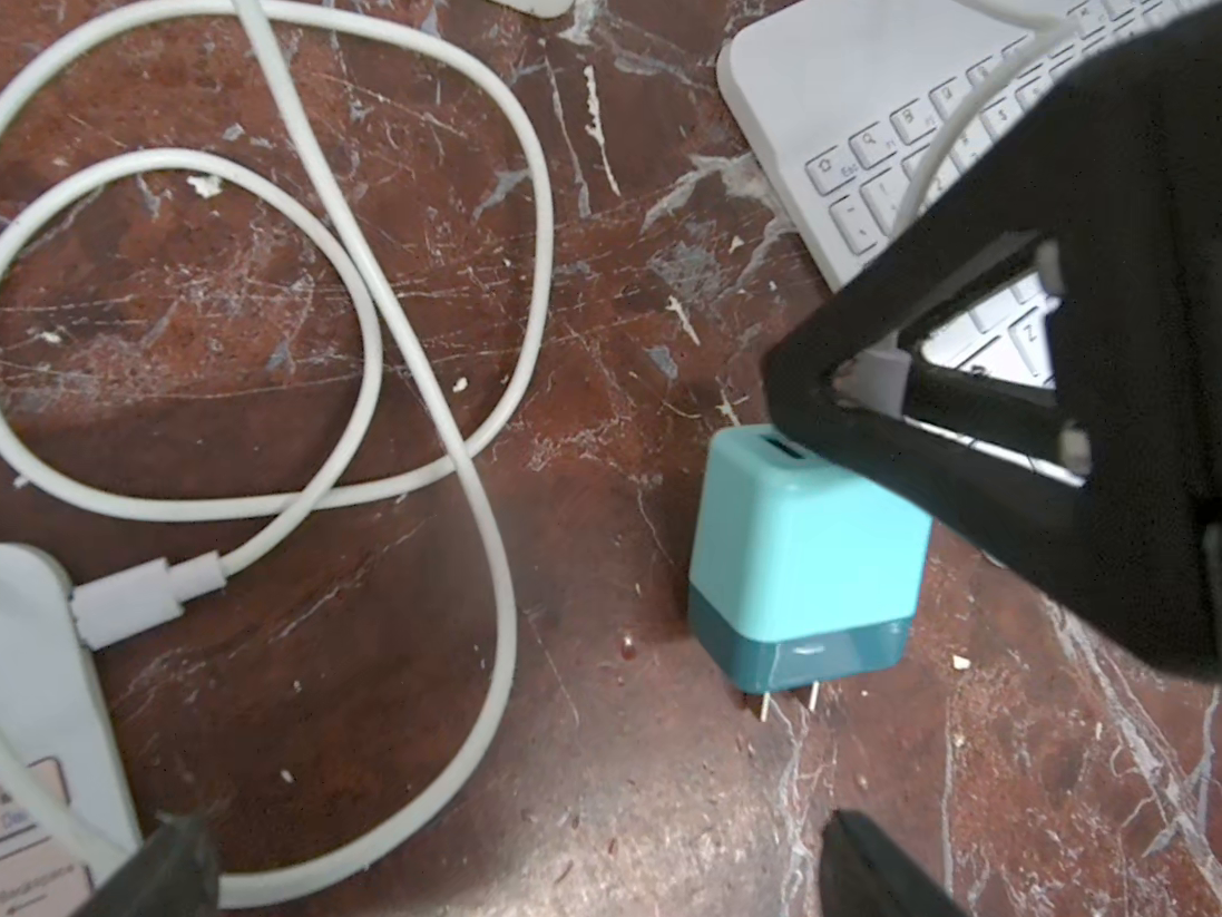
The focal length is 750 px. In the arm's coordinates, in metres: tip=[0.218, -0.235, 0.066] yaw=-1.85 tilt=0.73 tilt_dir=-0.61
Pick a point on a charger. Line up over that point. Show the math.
Charger: pixel (798, 564)
Spot straight below the gripper: (450, 779)
Gap right in the image: about 0.062 m
Gap up in the image: about 0.035 m
Image right, in the arm's axes = (cos(yaw), sin(yaw)) = (cos(-1.85), sin(-1.85)) = (-0.276, -0.961)
Image up, in the arm's axes = (-sin(yaw), cos(yaw)) = (0.961, -0.276)
Move = gap right * image right + gap up * image up = 0.062 * (-0.276, -0.961) + 0.035 * (0.961, -0.276) = (0.017, -0.069) m
Goal = tip + move = (0.218, -0.235) + (0.017, -0.069) = (0.235, -0.304) m
Length of the move = sqrt(0.017^2 + (-0.069)^2) = 0.071 m
Already lined up (within 0.02 m)? 0.071 >= 0.02, so no
